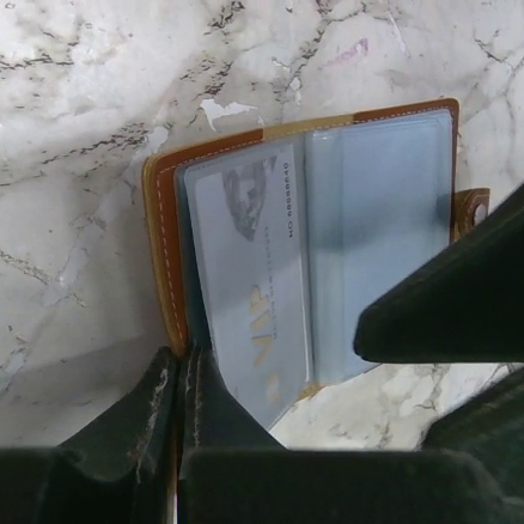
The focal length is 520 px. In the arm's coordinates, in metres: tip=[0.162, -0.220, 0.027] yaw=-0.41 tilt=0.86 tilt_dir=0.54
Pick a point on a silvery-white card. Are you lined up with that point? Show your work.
Silvery-white card: at (242, 188)
Spot straight below the gripper: (156, 343)
Gap right in the image ≈ 0.019 m
Gap up in the image ≈ 0.047 m
Image right, in the arm's axes = (cos(yaw), sin(yaw)) = (cos(-0.41), sin(-0.41)) = (0.917, -0.399)
Image up, in the arm's axes = (-sin(yaw), cos(yaw)) = (0.399, 0.917)
Move = gap right × image right + gap up × image up = 0.019 × (0.917, -0.399) + 0.047 × (0.399, 0.917) = (0.036, 0.036) m
New position = tip + move = (0.162, -0.220) + (0.036, 0.036) = (0.198, -0.184) m
Length of the move = √(0.036² + 0.036²) = 0.051 m
Lined up (within 0.02 m)? 0.051 ≥ 0.02, so no
